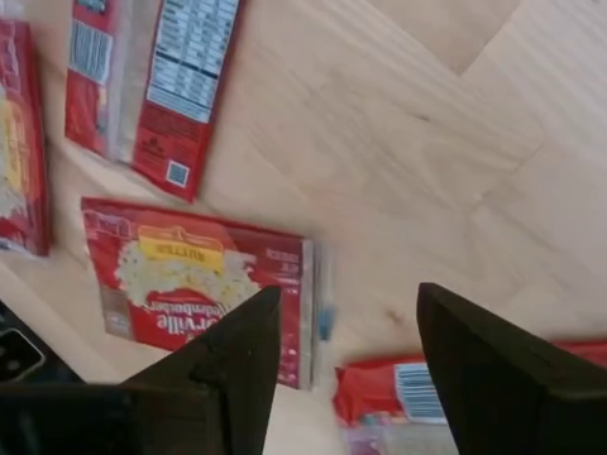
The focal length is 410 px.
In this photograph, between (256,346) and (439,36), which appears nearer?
(256,346)

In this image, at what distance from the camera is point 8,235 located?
31.3 centimetres

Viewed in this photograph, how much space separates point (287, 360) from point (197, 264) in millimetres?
81

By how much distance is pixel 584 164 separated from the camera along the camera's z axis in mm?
171

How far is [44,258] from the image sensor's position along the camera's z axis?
320 mm

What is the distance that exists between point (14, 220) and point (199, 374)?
1.036 ft

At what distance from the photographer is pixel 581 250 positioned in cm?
18.2

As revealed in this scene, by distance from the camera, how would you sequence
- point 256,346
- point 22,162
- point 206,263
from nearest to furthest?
point 256,346, point 206,263, point 22,162

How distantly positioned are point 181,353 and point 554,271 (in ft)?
0.601

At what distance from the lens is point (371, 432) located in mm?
240

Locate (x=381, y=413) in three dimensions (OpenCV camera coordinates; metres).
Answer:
(0.045, 0.107, 0.232)

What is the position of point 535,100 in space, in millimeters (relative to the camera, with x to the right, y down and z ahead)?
(98, -54, 171)

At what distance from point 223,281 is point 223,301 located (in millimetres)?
14

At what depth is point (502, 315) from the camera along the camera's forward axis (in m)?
0.204

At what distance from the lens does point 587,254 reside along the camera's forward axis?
181 millimetres

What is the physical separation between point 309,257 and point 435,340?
0.140 metres

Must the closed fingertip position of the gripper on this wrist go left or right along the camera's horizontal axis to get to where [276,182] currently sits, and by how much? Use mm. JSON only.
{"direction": "left", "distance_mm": 27}

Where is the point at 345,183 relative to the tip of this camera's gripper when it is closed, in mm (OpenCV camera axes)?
(10, -42, 104)

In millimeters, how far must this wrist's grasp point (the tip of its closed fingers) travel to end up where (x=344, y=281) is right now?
124

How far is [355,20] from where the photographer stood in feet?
0.615

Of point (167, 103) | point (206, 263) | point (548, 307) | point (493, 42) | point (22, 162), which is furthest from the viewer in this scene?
point (22, 162)

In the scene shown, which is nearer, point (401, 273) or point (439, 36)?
point (439, 36)

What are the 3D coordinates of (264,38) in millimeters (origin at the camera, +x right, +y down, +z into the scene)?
(-19, -95, 205)

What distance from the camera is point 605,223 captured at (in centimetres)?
17.5

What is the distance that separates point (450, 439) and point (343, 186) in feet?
0.496

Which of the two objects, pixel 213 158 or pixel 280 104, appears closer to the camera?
pixel 280 104

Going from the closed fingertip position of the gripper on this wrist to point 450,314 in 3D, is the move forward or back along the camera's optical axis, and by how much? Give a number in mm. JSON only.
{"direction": "back", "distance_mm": 25}
